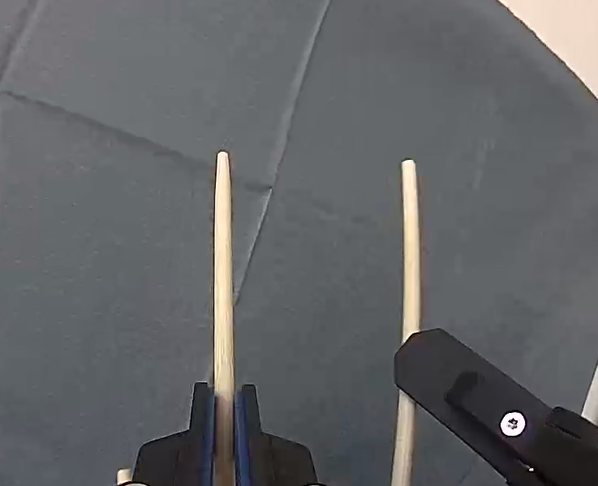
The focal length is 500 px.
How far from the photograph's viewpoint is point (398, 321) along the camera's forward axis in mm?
435

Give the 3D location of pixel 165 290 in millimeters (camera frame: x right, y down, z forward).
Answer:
(-92, 33, 337)

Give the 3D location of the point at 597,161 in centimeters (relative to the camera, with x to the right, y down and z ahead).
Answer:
(41.3, -11.5, 59.2)

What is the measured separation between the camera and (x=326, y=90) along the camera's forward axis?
15.22 inches

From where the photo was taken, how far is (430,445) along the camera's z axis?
0.477 metres

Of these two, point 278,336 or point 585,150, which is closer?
point 278,336

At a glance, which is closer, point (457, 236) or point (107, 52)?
point (107, 52)

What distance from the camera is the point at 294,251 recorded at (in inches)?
15.02

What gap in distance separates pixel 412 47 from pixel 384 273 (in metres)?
0.205

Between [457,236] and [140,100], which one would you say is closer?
[140,100]

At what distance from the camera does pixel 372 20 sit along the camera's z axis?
1.321 ft

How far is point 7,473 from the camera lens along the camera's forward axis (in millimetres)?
293

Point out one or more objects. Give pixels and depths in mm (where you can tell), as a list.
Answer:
- pale wooden chopstick (222, 268)
- grey cloth (60, 154): 296 mm

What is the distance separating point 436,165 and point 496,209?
9.6 centimetres

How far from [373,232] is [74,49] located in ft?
0.888

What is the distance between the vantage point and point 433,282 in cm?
45.2

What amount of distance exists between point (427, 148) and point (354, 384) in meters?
0.217

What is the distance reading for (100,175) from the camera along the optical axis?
31.0 centimetres
